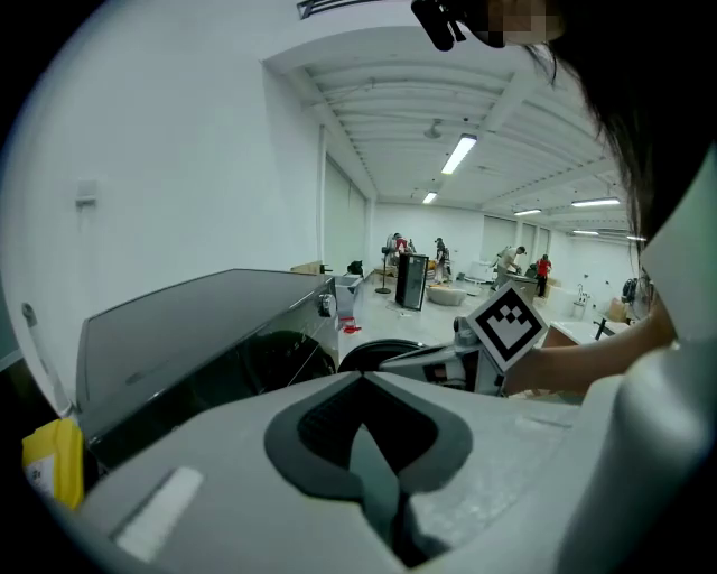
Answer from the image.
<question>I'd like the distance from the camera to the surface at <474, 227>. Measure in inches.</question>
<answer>Close to 184.6 in.</answer>
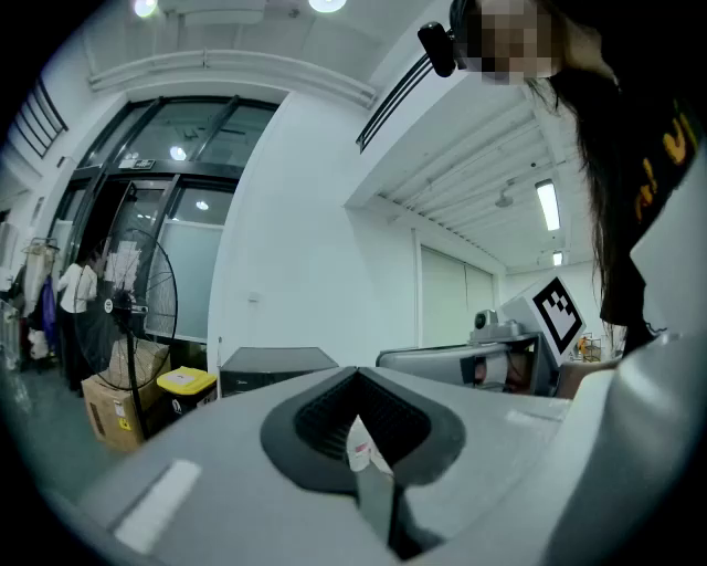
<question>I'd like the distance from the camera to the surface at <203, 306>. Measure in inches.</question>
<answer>Close to 52.0 in.</answer>
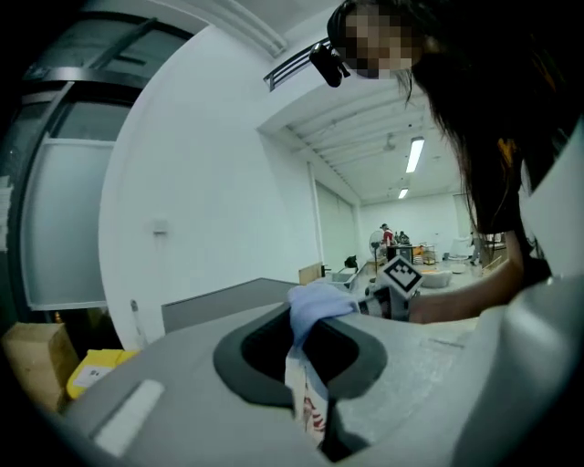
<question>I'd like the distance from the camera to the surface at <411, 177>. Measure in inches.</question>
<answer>Close to 114.3 in.</answer>
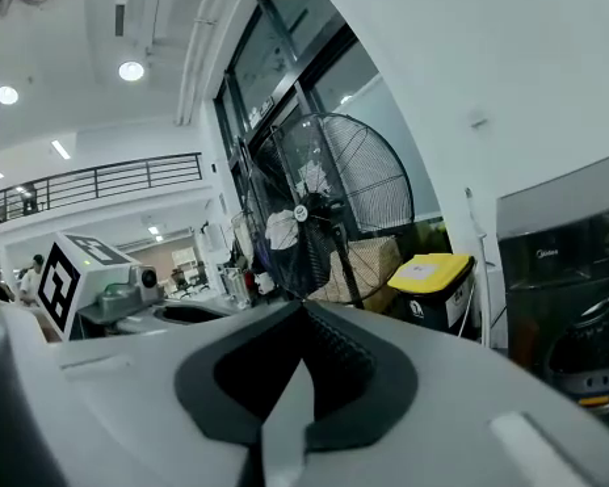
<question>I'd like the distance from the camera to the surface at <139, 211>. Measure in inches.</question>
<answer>Close to 135.4 in.</answer>
